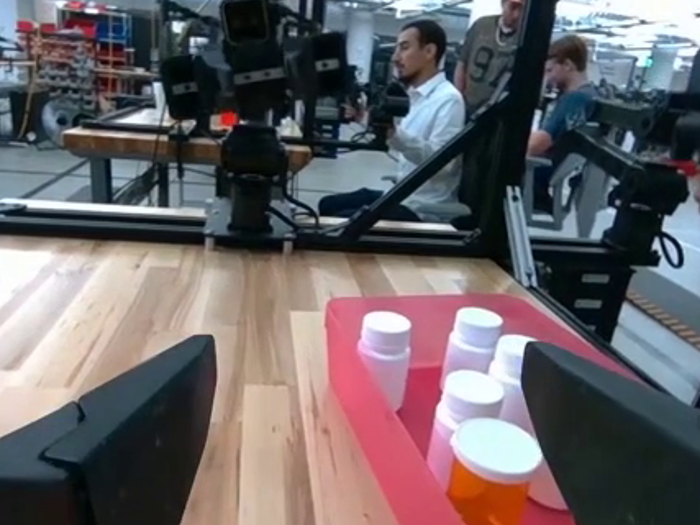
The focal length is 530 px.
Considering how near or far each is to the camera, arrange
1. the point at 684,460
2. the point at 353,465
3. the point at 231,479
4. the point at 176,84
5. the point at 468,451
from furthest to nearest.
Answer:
the point at 176,84
the point at 353,465
the point at 231,479
the point at 468,451
the point at 684,460

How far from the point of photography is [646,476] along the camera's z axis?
73 mm

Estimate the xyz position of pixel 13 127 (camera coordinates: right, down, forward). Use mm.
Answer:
(-3019, -1214, 4648)

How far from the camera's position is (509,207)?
30.77 inches

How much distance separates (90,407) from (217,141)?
1.778 meters

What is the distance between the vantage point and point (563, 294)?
2.791 ft

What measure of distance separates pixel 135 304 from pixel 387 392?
297mm

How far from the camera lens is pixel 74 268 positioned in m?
0.618

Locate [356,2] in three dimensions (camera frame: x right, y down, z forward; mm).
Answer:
(40, -1759, 3630)

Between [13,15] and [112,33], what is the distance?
1.097 meters

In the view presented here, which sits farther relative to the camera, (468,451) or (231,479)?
(231,479)

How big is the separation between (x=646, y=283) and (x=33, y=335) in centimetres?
397.9

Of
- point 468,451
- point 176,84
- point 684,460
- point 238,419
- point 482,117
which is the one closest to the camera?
point 684,460

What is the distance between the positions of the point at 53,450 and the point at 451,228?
2.759 feet

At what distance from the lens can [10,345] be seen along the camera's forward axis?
445mm

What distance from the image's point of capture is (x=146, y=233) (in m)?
0.733

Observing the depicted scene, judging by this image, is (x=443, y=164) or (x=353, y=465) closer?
(x=353, y=465)

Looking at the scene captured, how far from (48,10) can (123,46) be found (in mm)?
638

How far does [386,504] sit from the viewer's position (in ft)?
1.064

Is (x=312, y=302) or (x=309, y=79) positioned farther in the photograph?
(x=312, y=302)

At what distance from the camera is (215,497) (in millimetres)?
314

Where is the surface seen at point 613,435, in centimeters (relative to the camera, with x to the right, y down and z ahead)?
(3.9, 2.6, 8.0)

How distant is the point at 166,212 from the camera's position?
821 millimetres
